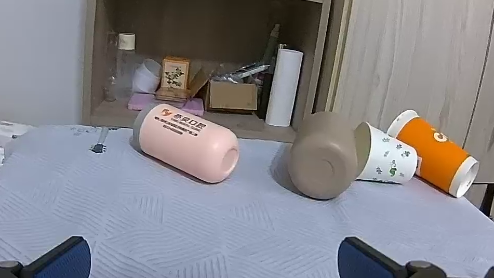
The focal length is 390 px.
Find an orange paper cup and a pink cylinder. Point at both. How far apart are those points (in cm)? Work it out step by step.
Orange paper cup: at (445, 165), depth ~ 45.4 cm
Pink cylinder: at (192, 144), depth ~ 39.6 cm
Offset across the image ~ 33.8 cm
Depth offset = 45.4 - 39.6 = 5.8 cm
Straight-line distance = sqrt(offset across the image**2 + depth offset**2) = sqrt(33.8**2 + 5.8**2) = 34.3 cm
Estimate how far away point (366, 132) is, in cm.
45.3
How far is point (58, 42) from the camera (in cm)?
107.4
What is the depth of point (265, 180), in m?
0.435
